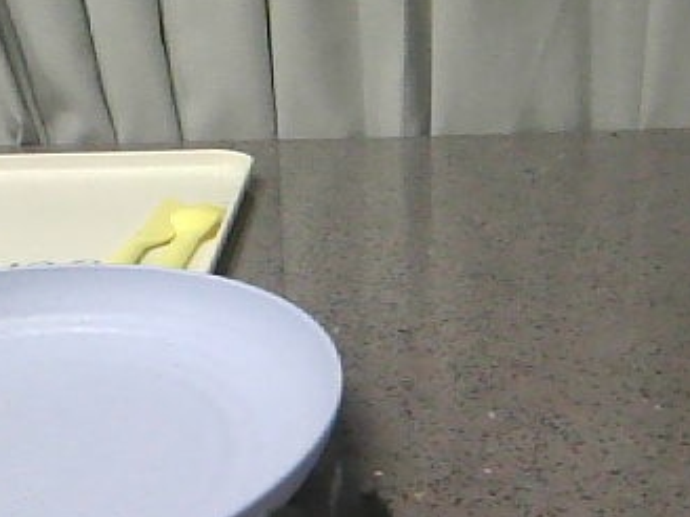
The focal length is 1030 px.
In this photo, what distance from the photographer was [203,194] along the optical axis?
2.030 ft

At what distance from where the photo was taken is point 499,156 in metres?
0.691

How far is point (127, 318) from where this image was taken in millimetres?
405

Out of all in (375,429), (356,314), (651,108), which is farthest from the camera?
(651,108)

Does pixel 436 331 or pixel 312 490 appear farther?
pixel 436 331

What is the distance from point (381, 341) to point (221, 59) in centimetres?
39.1

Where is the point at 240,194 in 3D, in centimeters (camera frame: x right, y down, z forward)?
(-5.9, -3.6, 58.9)

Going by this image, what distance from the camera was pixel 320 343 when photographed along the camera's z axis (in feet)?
1.128

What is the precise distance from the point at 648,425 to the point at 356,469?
3.93 inches

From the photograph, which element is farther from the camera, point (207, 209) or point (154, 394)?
point (207, 209)

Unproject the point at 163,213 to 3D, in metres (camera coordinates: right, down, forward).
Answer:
(-0.101, -0.025, 0.571)

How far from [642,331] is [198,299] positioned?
6.97 inches

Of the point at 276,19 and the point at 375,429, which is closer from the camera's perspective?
the point at 375,429

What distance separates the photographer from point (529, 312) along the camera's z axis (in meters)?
0.442

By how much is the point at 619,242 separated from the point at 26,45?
456mm

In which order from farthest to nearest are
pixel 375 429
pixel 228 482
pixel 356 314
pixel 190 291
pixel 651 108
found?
1. pixel 651 108
2. pixel 356 314
3. pixel 190 291
4. pixel 375 429
5. pixel 228 482

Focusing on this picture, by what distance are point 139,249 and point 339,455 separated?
220 mm

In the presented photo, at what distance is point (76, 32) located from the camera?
74.9 cm

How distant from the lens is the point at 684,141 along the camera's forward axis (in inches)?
27.86

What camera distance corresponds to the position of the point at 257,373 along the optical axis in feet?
1.185

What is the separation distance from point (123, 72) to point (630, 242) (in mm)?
406

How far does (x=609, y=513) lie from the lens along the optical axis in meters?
0.299

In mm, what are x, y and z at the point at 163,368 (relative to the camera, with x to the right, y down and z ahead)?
(-68, 41, 381)
